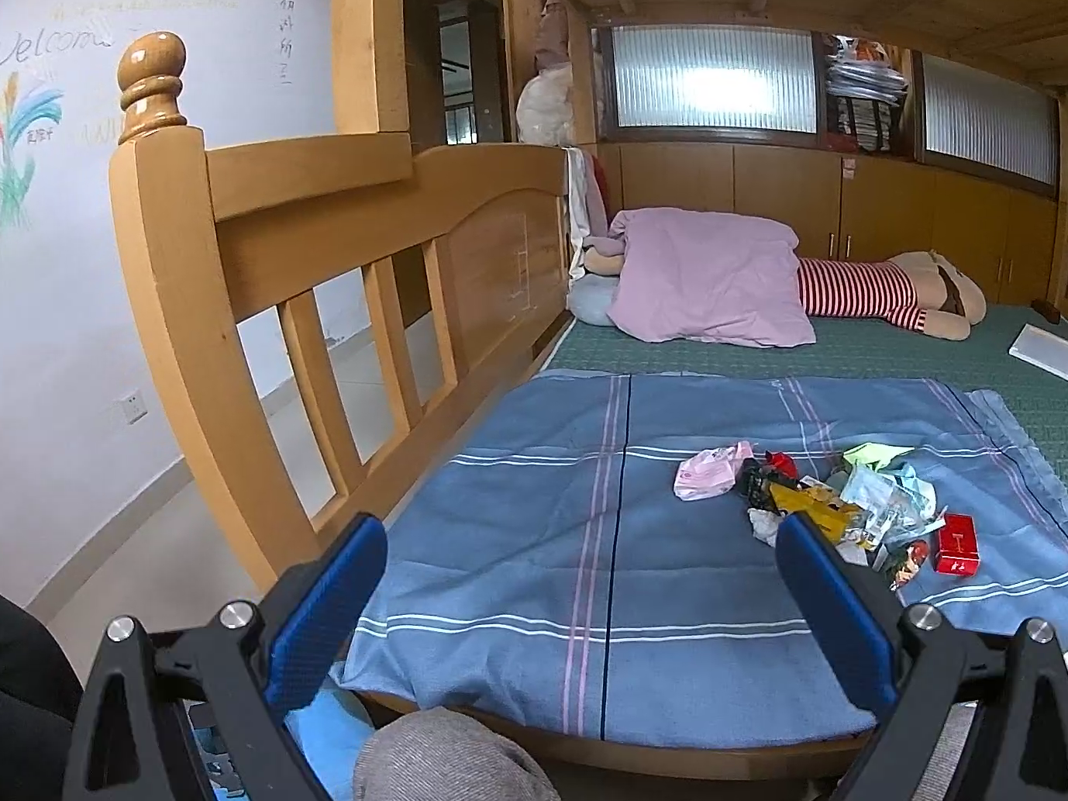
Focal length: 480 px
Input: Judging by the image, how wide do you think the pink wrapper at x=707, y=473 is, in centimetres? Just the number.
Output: 6.3
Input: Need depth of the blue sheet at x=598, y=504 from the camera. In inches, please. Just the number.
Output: 23.8
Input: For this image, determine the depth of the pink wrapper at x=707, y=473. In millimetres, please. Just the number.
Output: 596
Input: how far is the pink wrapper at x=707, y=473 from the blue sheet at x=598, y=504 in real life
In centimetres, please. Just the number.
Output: 14.7
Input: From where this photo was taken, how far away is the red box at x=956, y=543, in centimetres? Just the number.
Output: 42.1
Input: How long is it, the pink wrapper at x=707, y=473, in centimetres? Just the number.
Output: 9.1
